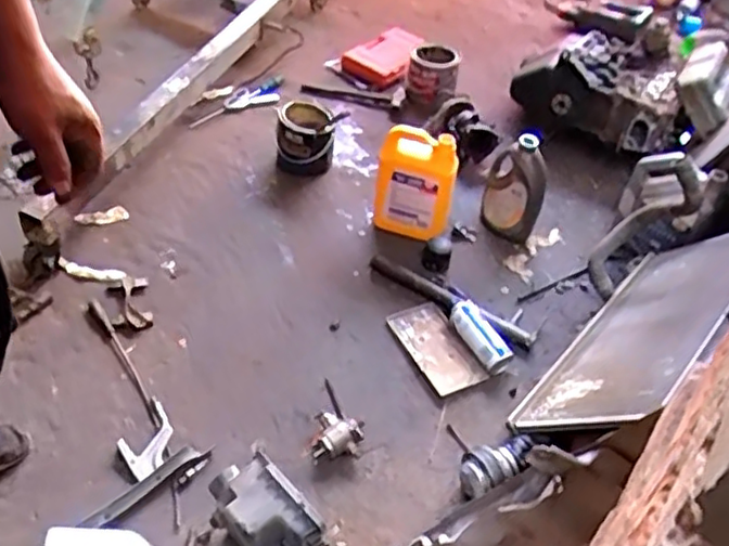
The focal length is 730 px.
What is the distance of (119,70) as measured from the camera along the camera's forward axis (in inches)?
91.57

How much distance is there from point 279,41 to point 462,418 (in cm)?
140.1

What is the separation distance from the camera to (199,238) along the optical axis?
6.057ft

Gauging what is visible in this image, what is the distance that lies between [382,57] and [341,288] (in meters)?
0.942

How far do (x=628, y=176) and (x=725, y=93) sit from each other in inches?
14.19

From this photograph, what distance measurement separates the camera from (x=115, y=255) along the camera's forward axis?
69.01 inches

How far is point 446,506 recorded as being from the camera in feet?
4.476

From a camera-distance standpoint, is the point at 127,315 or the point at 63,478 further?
the point at 127,315

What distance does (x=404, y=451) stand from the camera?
4.785 feet

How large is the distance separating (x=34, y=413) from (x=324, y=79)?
136.4 centimetres

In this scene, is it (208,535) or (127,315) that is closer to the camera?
(208,535)

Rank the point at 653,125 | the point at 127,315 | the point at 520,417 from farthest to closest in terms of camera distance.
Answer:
the point at 653,125
the point at 127,315
the point at 520,417

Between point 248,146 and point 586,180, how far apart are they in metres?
0.958

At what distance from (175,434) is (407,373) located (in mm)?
501

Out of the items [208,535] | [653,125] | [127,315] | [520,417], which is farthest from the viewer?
[653,125]

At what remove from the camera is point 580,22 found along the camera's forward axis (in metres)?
2.482

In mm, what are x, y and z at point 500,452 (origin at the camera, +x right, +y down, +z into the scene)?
(253, 334, 1356)

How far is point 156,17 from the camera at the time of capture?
239.4 centimetres

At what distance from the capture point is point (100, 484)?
1355mm

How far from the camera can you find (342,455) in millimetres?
1405

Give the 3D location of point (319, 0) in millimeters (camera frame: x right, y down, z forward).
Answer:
(-156, -945, 2528)

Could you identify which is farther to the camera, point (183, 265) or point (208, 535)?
point (183, 265)

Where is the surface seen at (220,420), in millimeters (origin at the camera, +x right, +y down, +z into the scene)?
(-290, 299, 1472)
